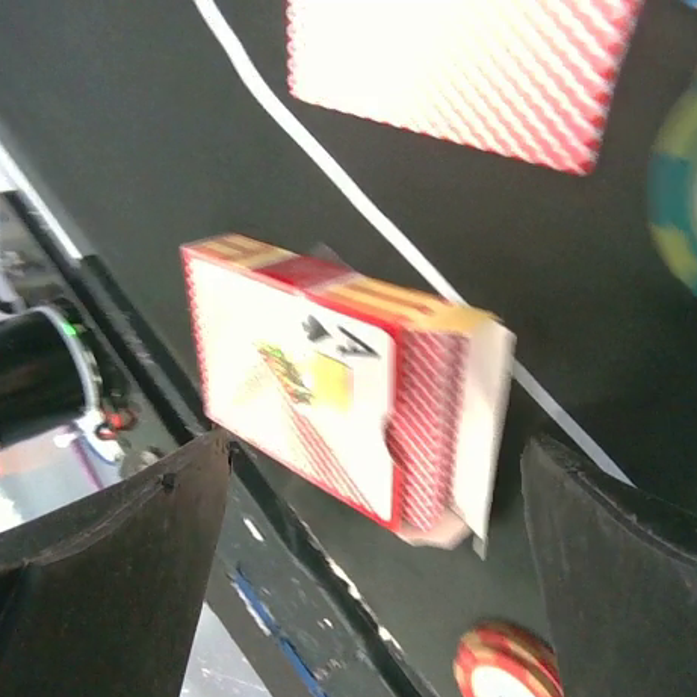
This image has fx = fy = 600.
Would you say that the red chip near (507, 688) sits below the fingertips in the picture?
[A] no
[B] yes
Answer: B
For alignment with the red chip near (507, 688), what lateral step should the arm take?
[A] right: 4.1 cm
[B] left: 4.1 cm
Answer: A
